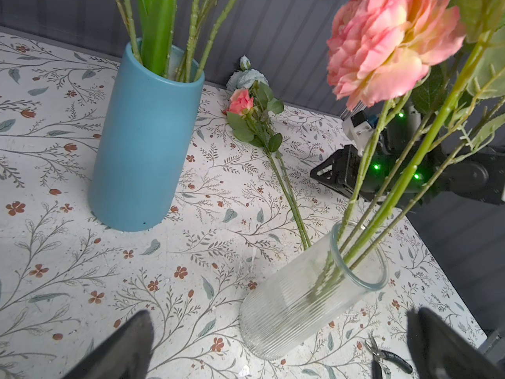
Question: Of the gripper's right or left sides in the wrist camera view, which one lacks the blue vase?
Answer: right

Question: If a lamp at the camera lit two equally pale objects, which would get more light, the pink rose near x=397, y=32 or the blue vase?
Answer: the pink rose

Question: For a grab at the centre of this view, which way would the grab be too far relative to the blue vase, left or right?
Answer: right

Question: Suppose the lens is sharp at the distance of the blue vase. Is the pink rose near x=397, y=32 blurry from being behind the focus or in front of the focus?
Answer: in front of the focus

